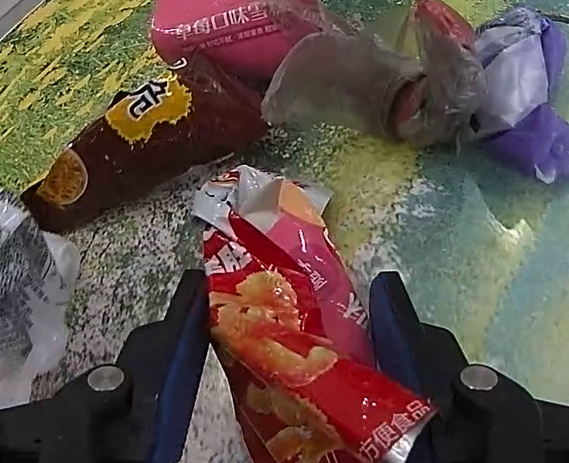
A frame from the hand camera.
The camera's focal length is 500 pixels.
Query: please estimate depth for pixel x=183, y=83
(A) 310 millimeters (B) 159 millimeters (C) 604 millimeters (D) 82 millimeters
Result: B
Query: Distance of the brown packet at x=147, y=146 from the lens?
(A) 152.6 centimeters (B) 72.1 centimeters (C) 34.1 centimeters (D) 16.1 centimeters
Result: D
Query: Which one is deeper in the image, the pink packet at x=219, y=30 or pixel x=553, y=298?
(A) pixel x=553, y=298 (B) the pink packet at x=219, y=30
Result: B
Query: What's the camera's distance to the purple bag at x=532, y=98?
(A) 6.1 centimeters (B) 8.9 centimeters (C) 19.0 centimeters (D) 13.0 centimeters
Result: D
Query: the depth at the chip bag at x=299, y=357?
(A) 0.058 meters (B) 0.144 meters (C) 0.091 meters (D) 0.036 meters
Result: C
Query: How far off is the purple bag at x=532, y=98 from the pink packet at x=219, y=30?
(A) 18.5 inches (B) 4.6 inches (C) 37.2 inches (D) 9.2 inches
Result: B
